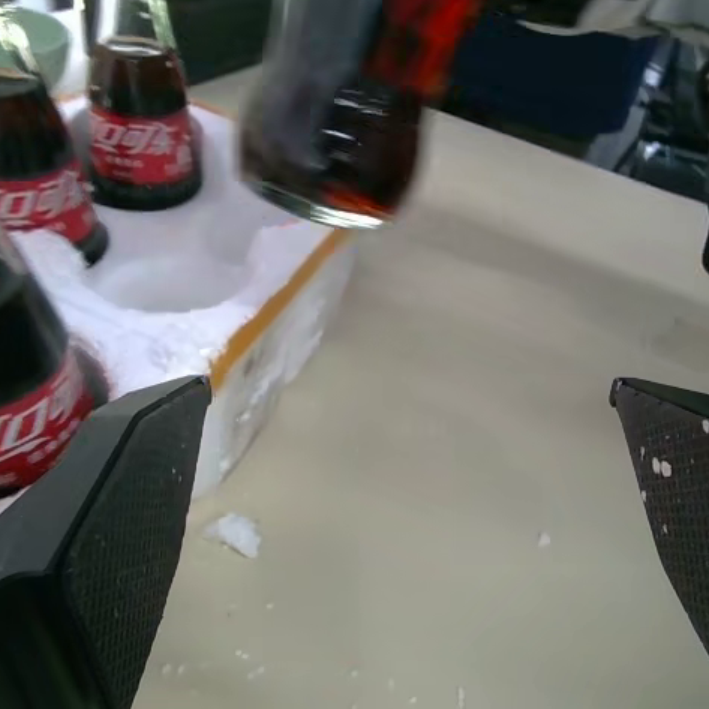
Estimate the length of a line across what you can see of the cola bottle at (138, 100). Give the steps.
True size ≈ 4.4 cm
Endpoints: (90, 100), (186, 100)
Apparent size = 186 - 90 = 96 px
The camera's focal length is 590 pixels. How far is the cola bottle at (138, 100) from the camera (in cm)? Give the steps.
Depth = focal length · true size / apparent size = 590 · 4.4 / 96 = 27.0 cm
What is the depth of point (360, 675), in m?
0.219
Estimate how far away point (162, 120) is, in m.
0.285
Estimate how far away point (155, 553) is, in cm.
7.7
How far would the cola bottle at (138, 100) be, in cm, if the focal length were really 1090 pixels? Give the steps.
Depth = focal length · true size / apparent size = 1090 · 4.4 / 96 = 50.0 cm
